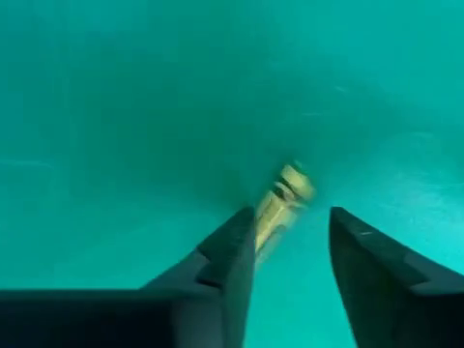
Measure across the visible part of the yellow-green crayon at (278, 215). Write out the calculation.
Real size ≈ 1.6 cm
Opposite edges: (259, 203), (292, 224)
Size in the image = √((292 − 259)² + (224 − 203)²) = 39 px
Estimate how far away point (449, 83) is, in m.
0.11
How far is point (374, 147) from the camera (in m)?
0.11
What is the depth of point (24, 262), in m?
0.11
